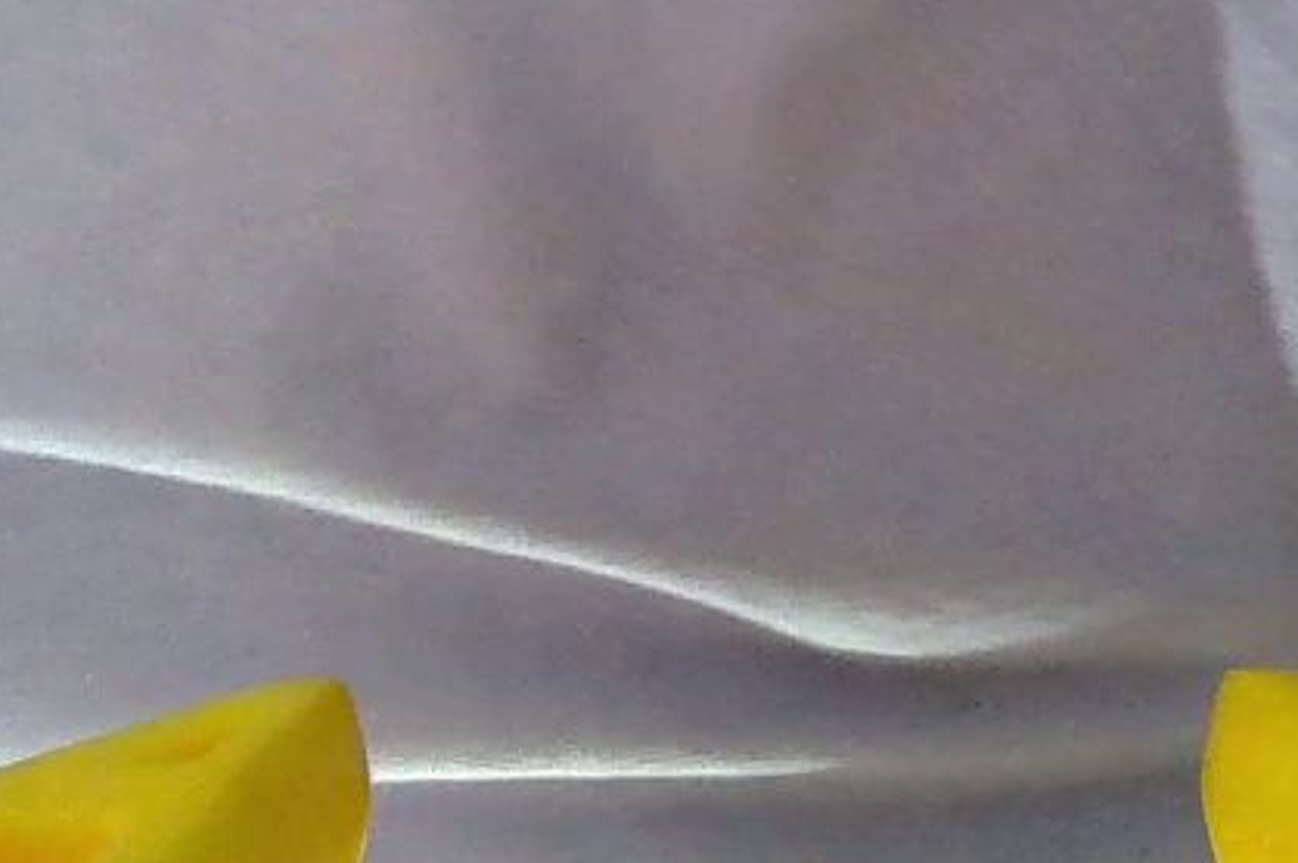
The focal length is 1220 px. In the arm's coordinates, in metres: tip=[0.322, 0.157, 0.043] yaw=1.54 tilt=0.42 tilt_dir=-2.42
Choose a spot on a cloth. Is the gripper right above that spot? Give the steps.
Cloth: pixel (771, 175)
Spot straight below the gripper: (868, 585)
Error right in the picture ≈ -0.009 m
Error up in the picture ≈ 0.041 m
Picture right, in the arm's axes = (cos(yaw), sin(yaw)) = (cos(1.54), sin(1.54)) = (0.031, 1.000)
Picture up, in the arm's axes = (-sin(yaw), cos(yaw)) = (-1.000, 0.031)
Move = error right × picture right + error up × picture up = -0.009 × (0.031, 1.000) + 0.041 × (-1.000, 0.031) = (-0.041, -0.008) m
New position = tip + move = (0.322, 0.157) + (-0.041, -0.008) = (0.281, 0.149) m
Length of the move = √((-0.041)² + (-0.008)²) = 0.042 m
Lined up (within 0.02 m)? 0.042 ≥ 0.02, so no
